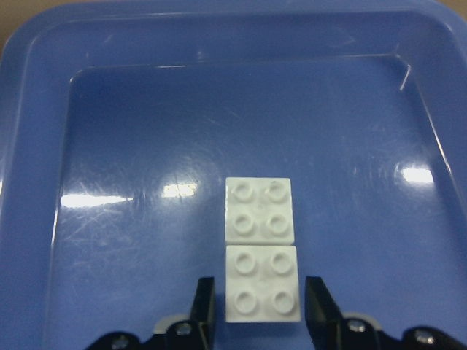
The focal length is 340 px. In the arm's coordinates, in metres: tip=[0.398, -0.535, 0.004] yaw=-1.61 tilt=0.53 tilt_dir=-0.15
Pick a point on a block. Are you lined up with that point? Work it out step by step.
Block: at (261, 273)
Spot straight below the gripper: (260, 299)
Offset right in the image ~ -0.001 m
Offset up in the image ~ 0.010 m
Image right, in the arm's axes = (cos(yaw), sin(yaw)) = (cos(-1.61), sin(-1.61)) = (-0.039, -0.999)
Image up, in the arm's axes = (-sin(yaw), cos(yaw)) = (0.999, -0.039)
Move = offset right * image right + offset up * image up = -0.001 * (-0.039, -0.999) + 0.010 * (0.999, -0.039) = (0.010, 0.001) m
New position = tip + move = (0.398, -0.535) + (0.010, 0.001) = (0.408, -0.534) m
Distance to move = sqrt(0.010**2 + 0.001**2) = 0.010 m
Lined up (within 0.02 m)? 0.010 < 0.02, so yes
